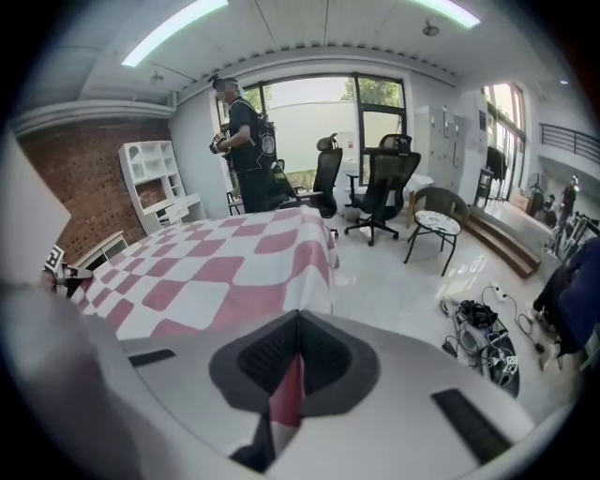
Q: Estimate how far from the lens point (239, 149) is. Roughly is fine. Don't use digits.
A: thirty-nine inches
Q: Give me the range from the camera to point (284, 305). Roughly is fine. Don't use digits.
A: six inches
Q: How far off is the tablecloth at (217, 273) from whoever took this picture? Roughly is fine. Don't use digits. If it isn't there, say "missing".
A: eight inches
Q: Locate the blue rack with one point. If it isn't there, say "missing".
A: missing
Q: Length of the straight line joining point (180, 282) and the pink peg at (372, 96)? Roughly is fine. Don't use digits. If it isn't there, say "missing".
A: missing
